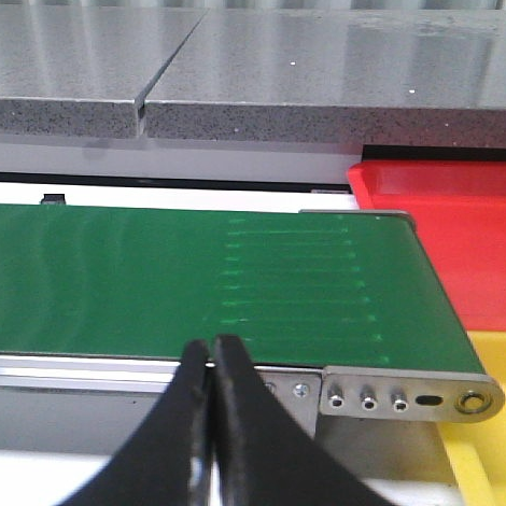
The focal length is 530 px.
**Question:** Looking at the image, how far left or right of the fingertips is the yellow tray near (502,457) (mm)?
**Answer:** 152 millimeters right

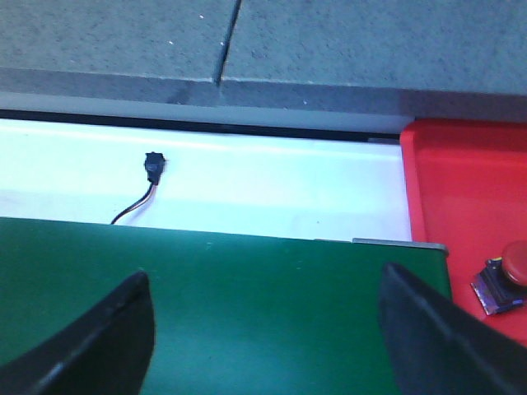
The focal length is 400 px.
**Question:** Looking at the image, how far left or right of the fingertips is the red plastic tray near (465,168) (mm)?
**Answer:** 225 millimeters right

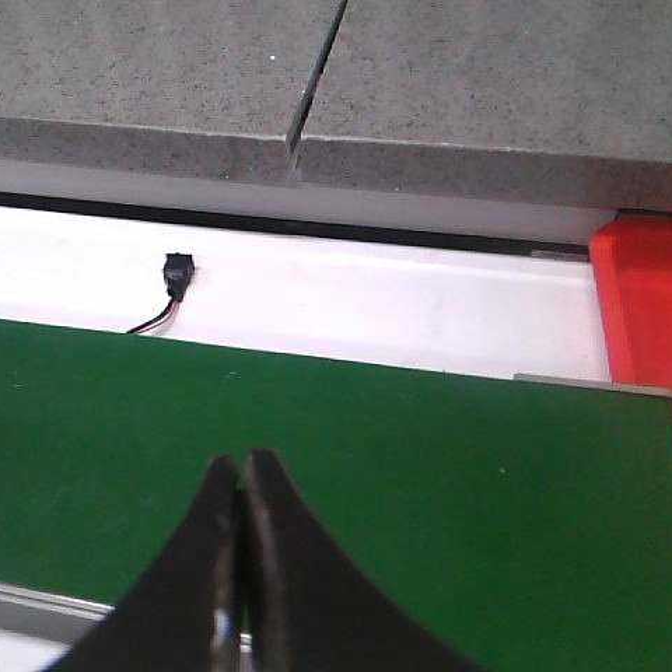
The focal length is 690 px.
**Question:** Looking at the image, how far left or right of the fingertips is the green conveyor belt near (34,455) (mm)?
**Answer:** 106 millimeters left

